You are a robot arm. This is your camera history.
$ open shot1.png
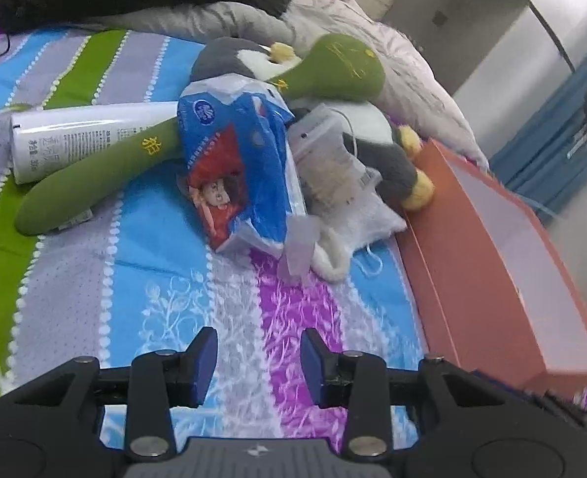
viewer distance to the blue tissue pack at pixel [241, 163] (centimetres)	30.1
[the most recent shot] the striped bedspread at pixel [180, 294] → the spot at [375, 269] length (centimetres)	22.7
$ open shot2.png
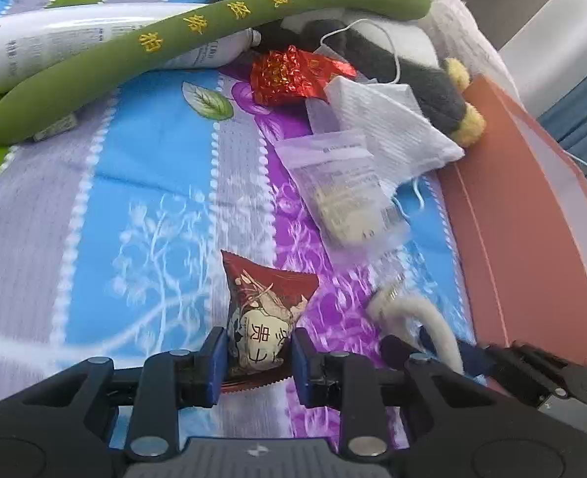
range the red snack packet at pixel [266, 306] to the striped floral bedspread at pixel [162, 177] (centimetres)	11.7
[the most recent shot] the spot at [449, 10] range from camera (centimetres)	85.8
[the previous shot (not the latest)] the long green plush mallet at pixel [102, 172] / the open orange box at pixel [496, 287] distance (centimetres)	36.5
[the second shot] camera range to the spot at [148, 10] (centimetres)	22.2
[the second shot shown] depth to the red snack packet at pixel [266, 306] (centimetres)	14.9
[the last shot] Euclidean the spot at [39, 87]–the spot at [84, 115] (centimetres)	4.0
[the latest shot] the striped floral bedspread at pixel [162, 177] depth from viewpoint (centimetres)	21.7
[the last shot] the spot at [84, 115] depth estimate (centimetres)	21.0
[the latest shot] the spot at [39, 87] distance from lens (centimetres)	17.4
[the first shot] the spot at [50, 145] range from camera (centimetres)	23.2
